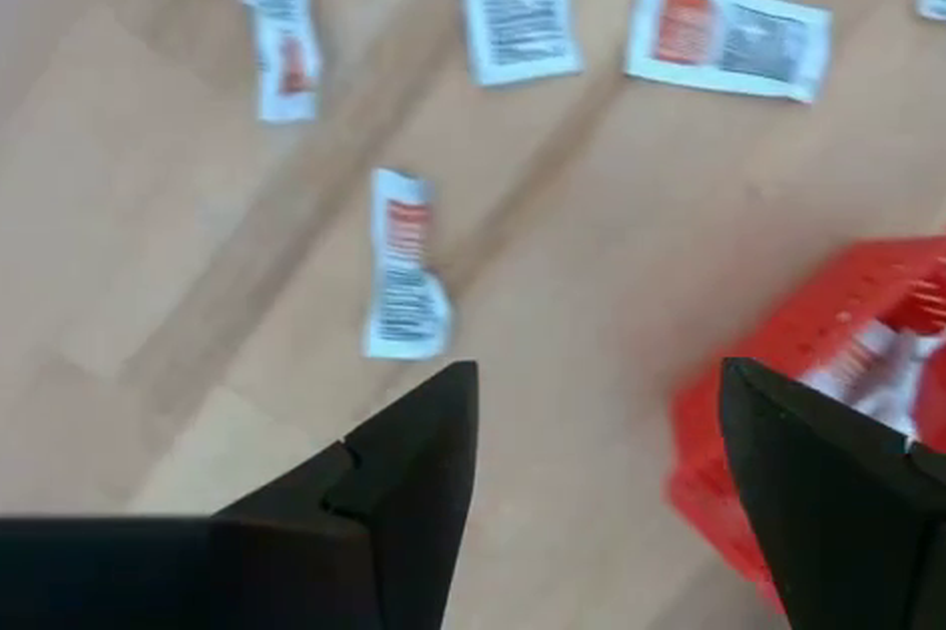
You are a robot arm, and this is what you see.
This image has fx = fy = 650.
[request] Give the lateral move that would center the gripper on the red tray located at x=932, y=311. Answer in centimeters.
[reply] right 12.5 cm
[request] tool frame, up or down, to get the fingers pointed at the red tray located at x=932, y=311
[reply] down
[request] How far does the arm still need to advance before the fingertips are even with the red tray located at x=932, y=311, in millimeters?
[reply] roughly 106 mm
